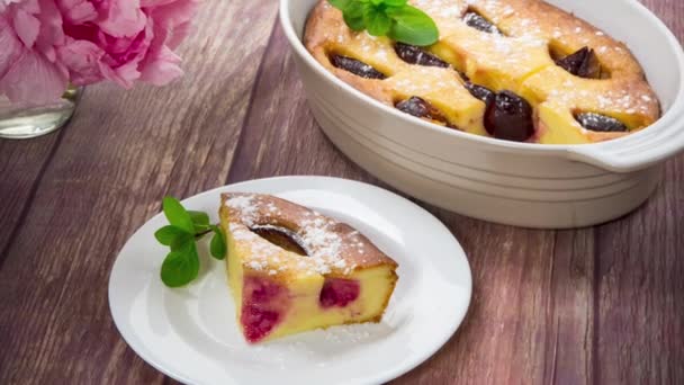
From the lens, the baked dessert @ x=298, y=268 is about 33 in away.
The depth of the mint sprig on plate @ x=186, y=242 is 34 in.
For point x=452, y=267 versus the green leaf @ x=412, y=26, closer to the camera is point x=452, y=267.
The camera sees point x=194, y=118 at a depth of 40 in.
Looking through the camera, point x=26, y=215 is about 36 in away.
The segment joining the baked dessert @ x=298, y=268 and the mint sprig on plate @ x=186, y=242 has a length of 3 in.
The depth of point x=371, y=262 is 33 in.
